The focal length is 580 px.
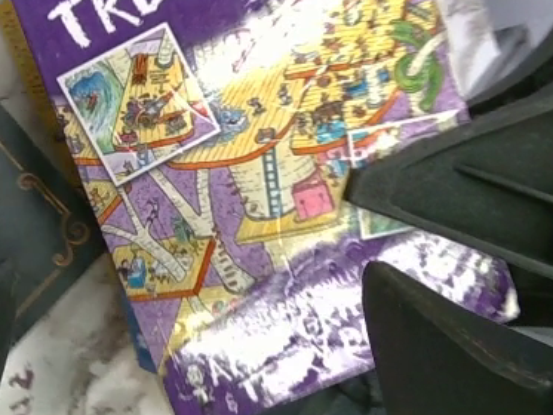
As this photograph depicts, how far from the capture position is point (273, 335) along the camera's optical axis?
0.196m

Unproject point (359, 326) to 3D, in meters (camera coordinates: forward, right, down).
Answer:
(0.200, 0.027, 0.040)

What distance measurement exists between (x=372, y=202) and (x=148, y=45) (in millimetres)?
88

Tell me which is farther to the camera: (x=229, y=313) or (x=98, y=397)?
(x=98, y=397)

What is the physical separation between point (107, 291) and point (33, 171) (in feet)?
0.249

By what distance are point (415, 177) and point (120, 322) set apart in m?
0.143

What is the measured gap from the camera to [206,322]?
7.56 inches

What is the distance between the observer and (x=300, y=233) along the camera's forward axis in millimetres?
195

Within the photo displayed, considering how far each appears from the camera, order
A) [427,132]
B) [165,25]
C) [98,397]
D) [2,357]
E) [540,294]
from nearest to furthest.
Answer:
[2,357] < [165,25] < [427,132] < [98,397] < [540,294]

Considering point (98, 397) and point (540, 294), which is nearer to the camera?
point (98, 397)

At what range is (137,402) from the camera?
0.851 ft

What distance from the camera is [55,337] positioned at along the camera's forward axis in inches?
9.07

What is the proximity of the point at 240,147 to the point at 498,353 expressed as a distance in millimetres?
114

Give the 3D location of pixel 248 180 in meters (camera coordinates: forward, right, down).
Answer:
(0.189, -0.009, -0.009)

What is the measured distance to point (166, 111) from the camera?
0.181 metres

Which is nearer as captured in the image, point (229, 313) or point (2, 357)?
point (2, 357)

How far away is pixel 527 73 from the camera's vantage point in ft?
0.750

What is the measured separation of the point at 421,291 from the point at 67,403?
0.173 m

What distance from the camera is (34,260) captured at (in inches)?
7.52

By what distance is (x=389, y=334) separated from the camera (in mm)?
131

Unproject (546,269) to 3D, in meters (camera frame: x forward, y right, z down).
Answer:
(0.199, 0.088, 0.020)

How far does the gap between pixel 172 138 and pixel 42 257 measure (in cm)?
6.2

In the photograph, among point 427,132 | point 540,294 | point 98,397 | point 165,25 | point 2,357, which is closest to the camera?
point 2,357
